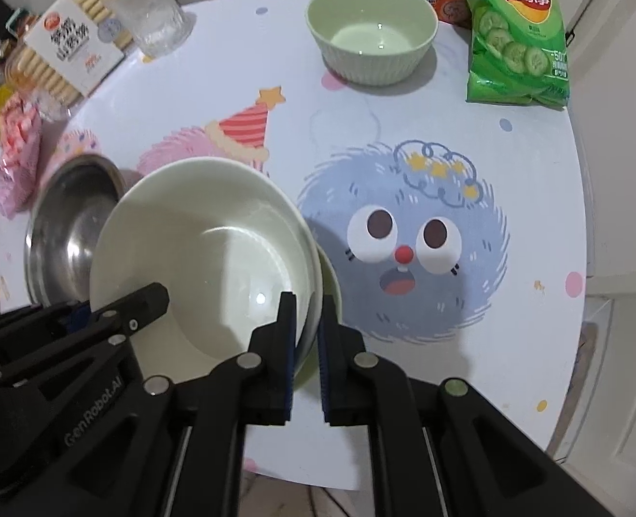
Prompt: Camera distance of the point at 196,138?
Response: The z-distance from the camera to the point at 196,138 is 249 mm.

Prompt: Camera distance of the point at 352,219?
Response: The z-distance from the camera to the point at 352,219 is 227 mm.

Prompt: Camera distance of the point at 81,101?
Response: The z-distance from the camera to the point at 81,101 is 278 mm.

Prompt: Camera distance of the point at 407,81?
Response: The z-distance from the camera to the point at 407,81 is 231 mm.

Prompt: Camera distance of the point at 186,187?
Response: The z-distance from the camera to the point at 186,187 is 133 mm.

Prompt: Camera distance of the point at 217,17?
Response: The z-distance from the camera to the point at 217,17 is 266 mm.

